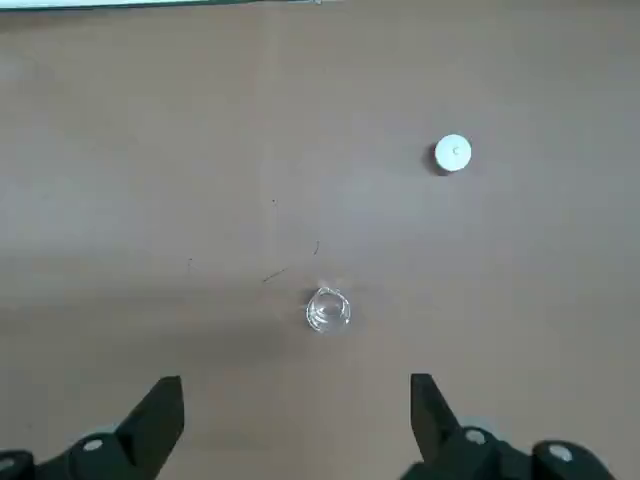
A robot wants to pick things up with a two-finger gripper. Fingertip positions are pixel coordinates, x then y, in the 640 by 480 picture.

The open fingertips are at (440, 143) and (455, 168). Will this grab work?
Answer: No

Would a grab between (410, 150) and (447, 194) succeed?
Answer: No

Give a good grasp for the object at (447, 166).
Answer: [[435, 136], [460, 175]]

